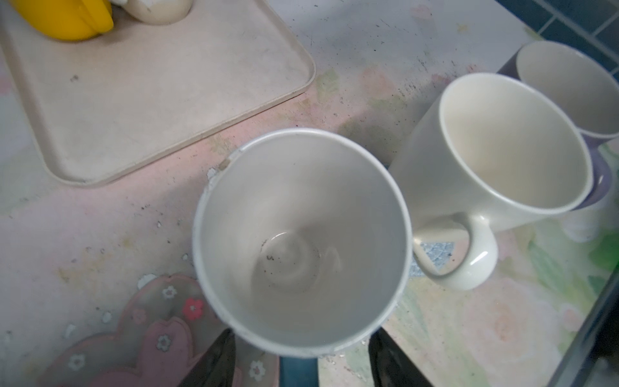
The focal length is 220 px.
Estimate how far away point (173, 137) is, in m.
0.21
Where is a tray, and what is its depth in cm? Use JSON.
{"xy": [127, 94], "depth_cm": 21.9}
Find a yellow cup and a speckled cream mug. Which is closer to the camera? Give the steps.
Yellow cup: pixel (63, 19), depth ≈ 21.2 cm
Speckled cream mug: pixel (287, 253), depth ≈ 17.5 cm
Depths: 17.5 < 21.2
Answer: speckled cream mug
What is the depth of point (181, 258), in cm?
17.7
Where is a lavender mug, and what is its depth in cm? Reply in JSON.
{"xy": [553, 67], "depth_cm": 18.1}
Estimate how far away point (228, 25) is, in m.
0.27
